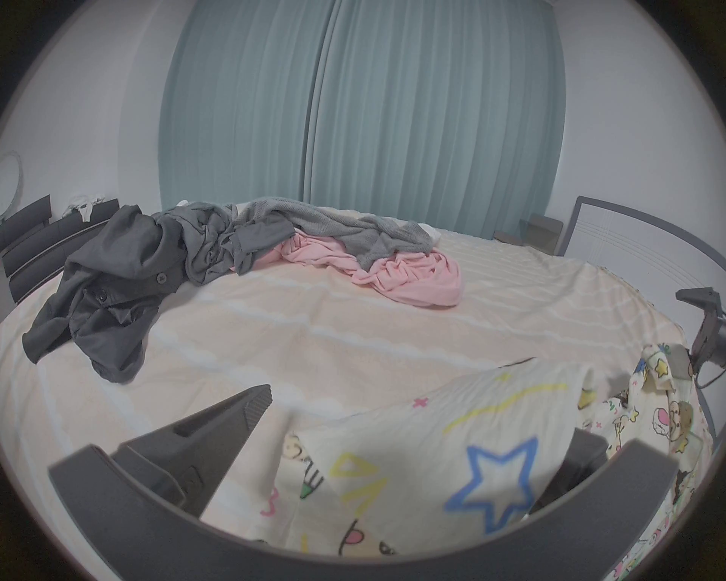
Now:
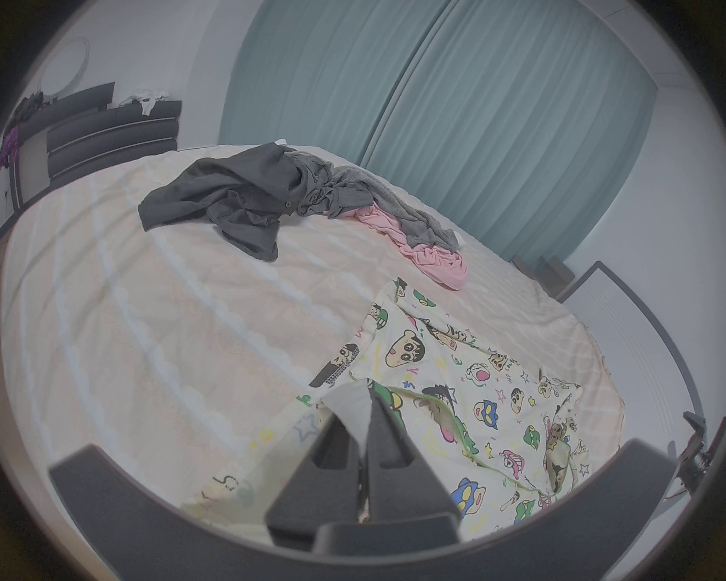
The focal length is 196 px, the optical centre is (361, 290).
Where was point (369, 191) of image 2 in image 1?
[286, 219]
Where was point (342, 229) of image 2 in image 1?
[257, 284]
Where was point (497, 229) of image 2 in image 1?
[466, 212]
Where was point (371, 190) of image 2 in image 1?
[289, 217]
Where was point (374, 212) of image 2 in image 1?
[302, 243]
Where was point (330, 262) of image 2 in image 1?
[221, 352]
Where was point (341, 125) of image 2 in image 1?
[271, 169]
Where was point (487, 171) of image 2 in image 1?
[433, 157]
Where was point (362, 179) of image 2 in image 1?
[273, 206]
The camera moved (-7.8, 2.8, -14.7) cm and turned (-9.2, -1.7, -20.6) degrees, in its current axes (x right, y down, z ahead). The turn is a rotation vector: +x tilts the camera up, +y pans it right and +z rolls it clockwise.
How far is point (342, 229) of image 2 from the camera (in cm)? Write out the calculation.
Same point in image 1: (257, 284)
Lens distortion: too large to triangulate
Estimated depth ≈ 39.3 cm
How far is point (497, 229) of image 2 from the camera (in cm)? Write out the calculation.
Same point in image 1: (466, 212)
Lens distortion: too large to triangulate
Estimated depth ≈ 118.8 cm
